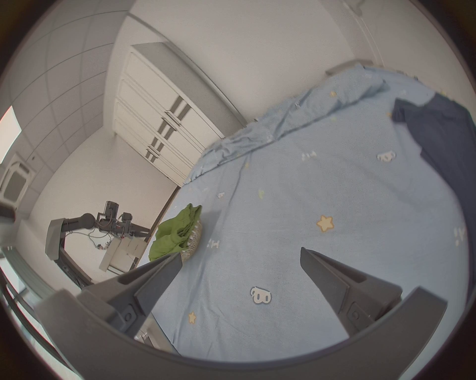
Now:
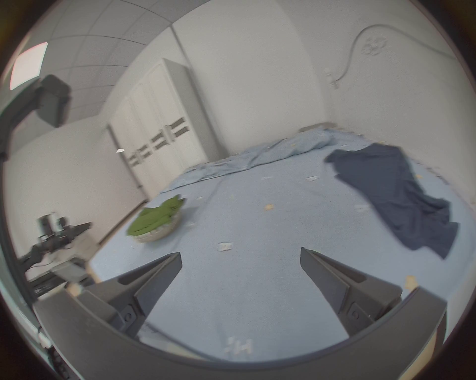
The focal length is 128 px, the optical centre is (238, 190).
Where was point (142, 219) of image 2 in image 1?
[158, 247]
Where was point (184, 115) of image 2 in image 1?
[179, 93]
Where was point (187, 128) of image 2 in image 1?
[188, 106]
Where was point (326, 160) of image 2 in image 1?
[394, 119]
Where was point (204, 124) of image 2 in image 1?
[208, 94]
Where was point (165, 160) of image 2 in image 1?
[179, 147]
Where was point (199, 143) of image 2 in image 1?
[208, 118]
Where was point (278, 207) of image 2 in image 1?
[342, 226]
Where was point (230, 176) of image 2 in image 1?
[253, 154]
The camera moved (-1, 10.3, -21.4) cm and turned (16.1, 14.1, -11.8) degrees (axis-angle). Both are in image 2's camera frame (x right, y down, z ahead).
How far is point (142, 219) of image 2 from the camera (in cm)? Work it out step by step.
Match in image 1: (158, 247)
Lens distortion: too large to triangulate
Estimated depth ≈ 46.0 cm
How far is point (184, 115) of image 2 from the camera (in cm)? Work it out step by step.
Match in image 1: (179, 93)
Lens distortion: too large to triangulate
Estimated depth ≈ 131.5 cm
